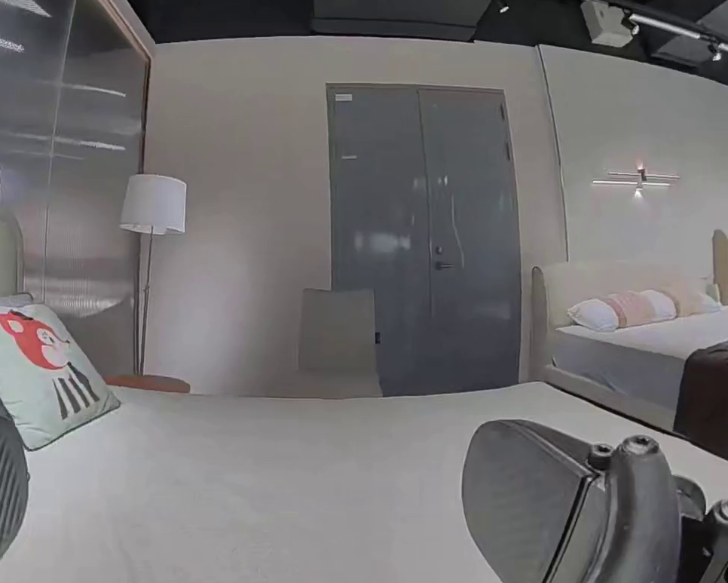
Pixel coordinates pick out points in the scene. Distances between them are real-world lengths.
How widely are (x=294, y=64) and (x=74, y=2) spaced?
1712 mm

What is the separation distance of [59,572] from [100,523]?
0.481ft

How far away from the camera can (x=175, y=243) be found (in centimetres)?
278.6

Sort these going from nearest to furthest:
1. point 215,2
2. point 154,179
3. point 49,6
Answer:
1. point 49,6
2. point 154,179
3. point 215,2

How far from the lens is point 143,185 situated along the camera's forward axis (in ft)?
6.50

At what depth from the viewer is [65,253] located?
1.71 metres

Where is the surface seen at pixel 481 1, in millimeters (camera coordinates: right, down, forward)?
(973, -1986, 2565)

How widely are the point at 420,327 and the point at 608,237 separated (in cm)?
179.3

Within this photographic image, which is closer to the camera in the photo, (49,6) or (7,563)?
(7,563)

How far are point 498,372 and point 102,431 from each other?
2864 mm

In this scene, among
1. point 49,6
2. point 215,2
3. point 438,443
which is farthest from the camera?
point 215,2

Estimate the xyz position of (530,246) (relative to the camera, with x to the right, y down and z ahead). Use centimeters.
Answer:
(130.5, -30.6, 321.6)

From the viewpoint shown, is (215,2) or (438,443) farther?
(215,2)

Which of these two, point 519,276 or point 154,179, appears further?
point 519,276

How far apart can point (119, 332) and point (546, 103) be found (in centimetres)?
365.5

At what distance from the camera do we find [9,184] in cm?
120.8

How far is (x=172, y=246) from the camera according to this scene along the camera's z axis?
9.128 feet

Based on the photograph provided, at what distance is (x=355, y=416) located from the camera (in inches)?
48.36

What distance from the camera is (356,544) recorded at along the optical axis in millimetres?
605

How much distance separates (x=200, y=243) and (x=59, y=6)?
1.81 m

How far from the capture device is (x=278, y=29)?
9.403 feet

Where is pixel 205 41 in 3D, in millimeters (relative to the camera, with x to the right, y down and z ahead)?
(-1167, -1952, 2775)

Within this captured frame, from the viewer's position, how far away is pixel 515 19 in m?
3.20
